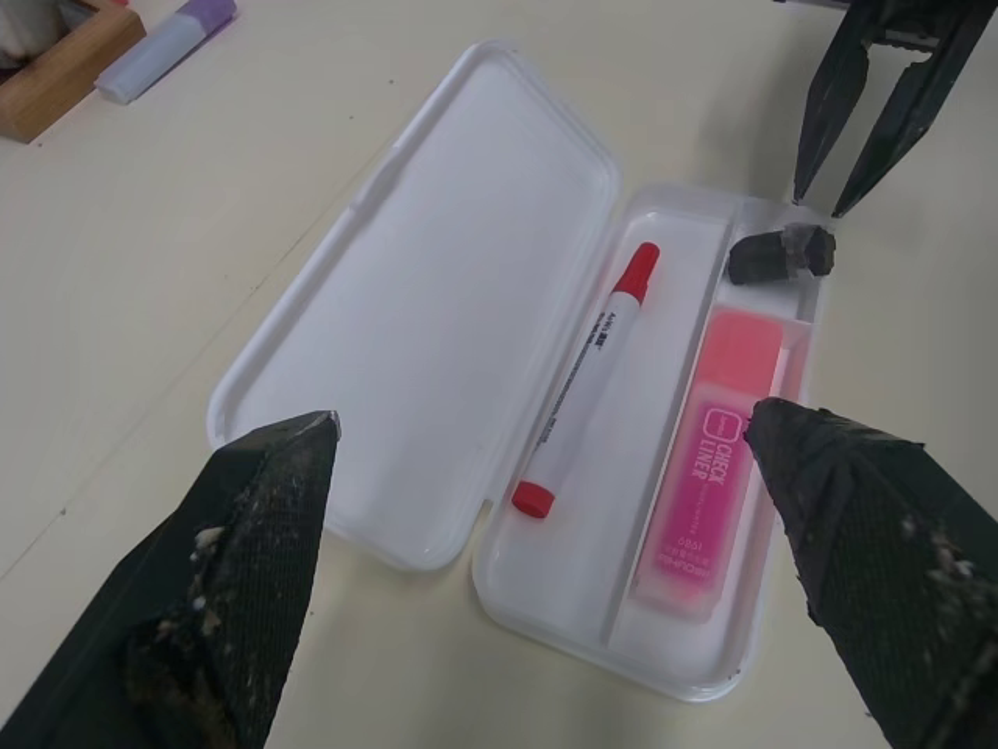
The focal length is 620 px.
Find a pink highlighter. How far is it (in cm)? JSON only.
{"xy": [683, 560], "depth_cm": 18.7}
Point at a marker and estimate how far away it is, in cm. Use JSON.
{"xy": [577, 401], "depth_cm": 22.3}
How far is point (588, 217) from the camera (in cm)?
26.7
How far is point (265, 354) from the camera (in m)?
0.172
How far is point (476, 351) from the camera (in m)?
0.222
